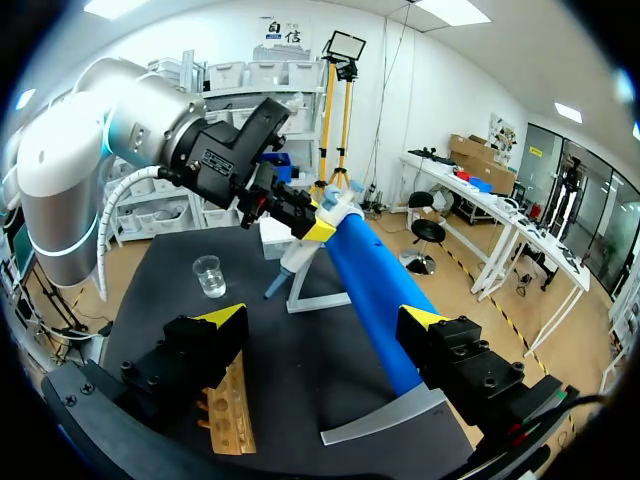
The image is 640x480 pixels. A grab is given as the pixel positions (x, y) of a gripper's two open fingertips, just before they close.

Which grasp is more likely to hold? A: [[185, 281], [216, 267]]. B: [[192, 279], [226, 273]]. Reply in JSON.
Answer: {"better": "B", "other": "finger_hits_object"}

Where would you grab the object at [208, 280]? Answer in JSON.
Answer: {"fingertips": [[192, 280], [225, 268]]}

